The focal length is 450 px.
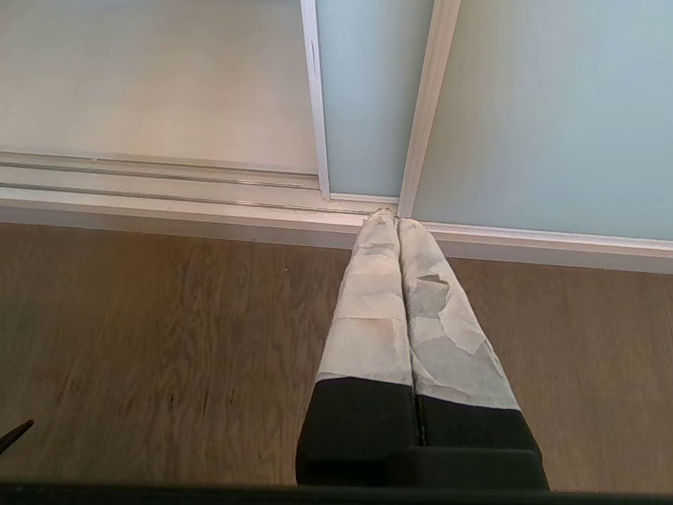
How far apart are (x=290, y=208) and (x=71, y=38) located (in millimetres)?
595

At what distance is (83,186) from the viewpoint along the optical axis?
76.3 centimetres

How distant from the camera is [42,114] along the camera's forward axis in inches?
32.41

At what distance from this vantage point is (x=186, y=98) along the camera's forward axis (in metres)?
0.84

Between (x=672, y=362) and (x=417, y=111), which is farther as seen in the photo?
(x=672, y=362)

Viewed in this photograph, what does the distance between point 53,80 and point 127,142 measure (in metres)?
0.22

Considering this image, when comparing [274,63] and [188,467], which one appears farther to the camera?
[274,63]

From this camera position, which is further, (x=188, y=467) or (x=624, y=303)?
(x=624, y=303)

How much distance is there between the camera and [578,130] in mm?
500

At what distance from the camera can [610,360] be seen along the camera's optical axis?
0.69 m

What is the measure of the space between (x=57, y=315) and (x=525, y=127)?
746mm

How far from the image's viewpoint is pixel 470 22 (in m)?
0.40

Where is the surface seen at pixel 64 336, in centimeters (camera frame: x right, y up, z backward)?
(-42.9, -13.3, -72.5)

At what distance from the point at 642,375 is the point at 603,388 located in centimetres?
7.0

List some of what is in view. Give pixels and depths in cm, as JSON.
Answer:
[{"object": "door", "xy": [603, 119], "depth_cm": 48.1}]

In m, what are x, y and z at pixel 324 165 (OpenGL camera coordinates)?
(-0.016, 0.127, -0.659)

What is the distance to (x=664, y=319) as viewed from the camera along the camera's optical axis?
28.42 inches

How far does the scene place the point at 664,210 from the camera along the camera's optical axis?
0.62 meters
